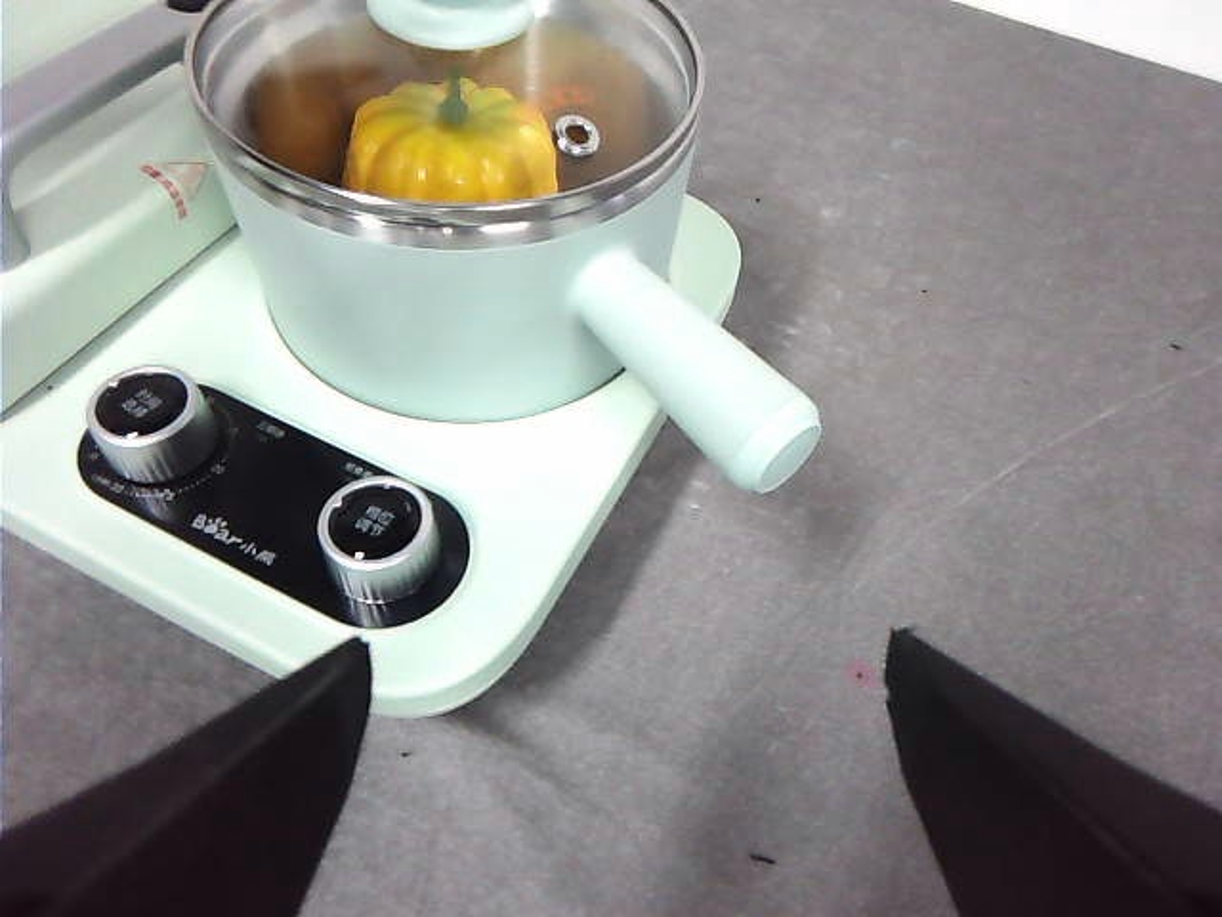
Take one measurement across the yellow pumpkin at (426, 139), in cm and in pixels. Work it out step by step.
Real span ≈ 7.3 cm
Edge pixels: (350, 139), (552, 139)
Span in the image = 552 − 350 = 202 px
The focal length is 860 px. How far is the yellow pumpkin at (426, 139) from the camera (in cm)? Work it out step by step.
Distance from the camera = focal length × real span ÷ span in the image = 860 × 7.3 ÷ 202 = 31.1 cm
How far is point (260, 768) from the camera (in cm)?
9.2
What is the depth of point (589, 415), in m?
0.308
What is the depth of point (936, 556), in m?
0.351
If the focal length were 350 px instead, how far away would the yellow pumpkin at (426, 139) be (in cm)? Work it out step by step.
Distance from the camera = focal length × real span ÷ span in the image = 350 × 7.3 ÷ 202 = 12.6 cm
